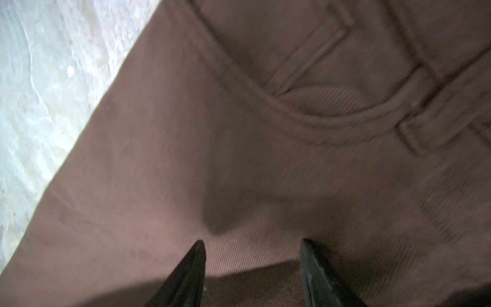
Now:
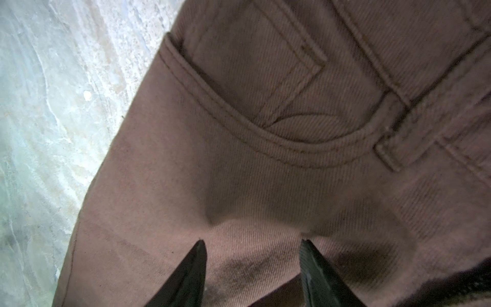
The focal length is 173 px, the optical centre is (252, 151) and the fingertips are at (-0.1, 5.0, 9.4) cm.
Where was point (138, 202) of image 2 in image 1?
[112, 174]
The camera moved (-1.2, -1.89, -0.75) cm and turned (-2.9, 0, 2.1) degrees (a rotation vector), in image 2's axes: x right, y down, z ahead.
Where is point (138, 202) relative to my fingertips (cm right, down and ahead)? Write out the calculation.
Match in image 1: (112, 174)
Lens distortion: small, but non-square pixels can throw off triangulation
Estimated depth ≈ 13.5 cm
Right of the camera ≈ -9.0 cm
Down from the camera ≈ 3.8 cm
Offset = (right, down, depth) - fingertips = (-9.0, 3.8, 13.5) - (-0.1, 5.0, 9.4) = (-8.9, -1.2, 4.1) cm
Between the fingers? no
